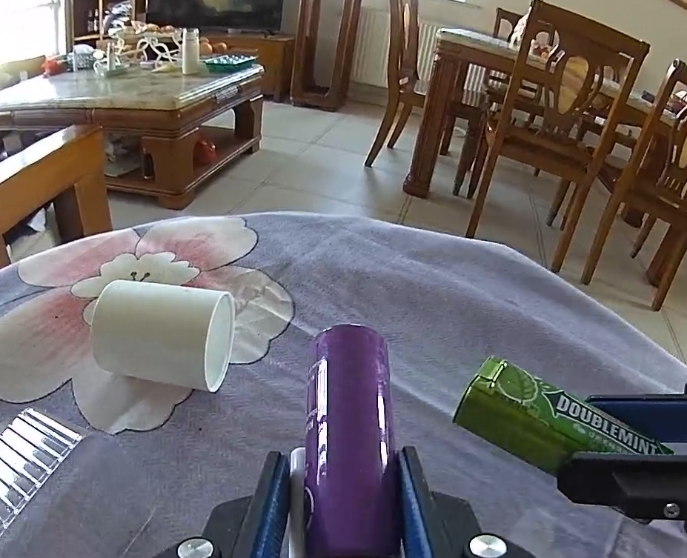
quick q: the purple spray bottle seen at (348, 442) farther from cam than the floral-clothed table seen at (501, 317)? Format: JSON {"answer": false}
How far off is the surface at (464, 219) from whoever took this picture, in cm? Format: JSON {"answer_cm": 194.8}
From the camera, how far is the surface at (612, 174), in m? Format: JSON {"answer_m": 1.578}
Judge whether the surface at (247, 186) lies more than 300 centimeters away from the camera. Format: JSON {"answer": false}
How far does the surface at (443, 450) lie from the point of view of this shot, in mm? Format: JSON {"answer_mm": 169}
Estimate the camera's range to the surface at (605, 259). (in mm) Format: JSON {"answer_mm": 1926}
